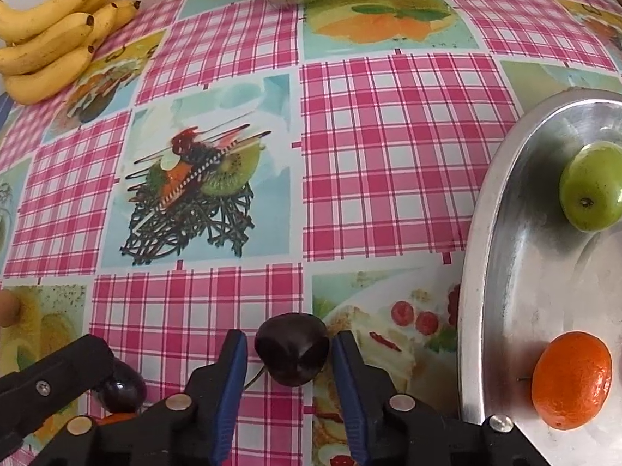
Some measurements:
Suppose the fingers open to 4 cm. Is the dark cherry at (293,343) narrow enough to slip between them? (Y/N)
Y
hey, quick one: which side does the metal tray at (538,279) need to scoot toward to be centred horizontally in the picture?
left
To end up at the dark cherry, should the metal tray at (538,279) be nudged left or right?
left
